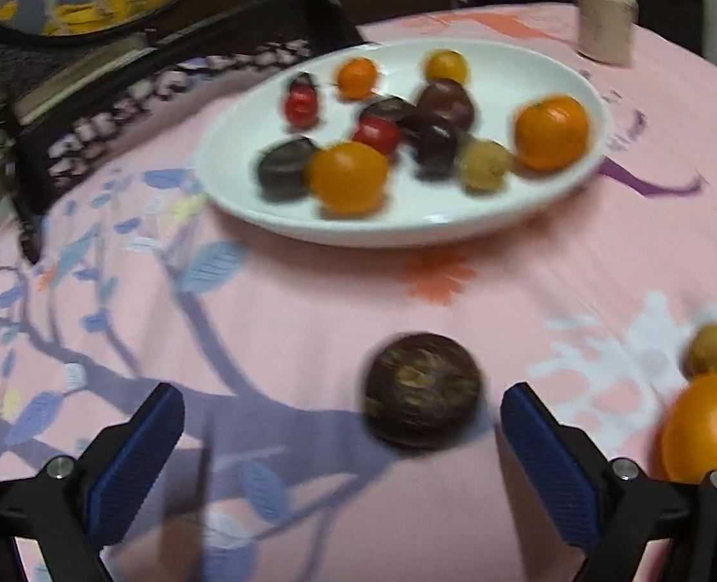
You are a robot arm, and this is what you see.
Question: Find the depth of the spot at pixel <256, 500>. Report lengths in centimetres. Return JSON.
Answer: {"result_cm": 12.0}

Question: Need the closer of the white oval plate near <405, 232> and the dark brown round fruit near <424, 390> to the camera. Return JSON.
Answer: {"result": "dark brown round fruit"}

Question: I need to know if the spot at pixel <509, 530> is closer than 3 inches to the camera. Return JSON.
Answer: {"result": false}

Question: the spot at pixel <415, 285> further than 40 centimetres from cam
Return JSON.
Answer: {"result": false}

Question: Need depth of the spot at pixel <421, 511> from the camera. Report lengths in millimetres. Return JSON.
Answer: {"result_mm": 111}

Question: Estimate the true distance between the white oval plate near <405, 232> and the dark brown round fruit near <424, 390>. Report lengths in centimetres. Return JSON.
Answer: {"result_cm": 5.8}

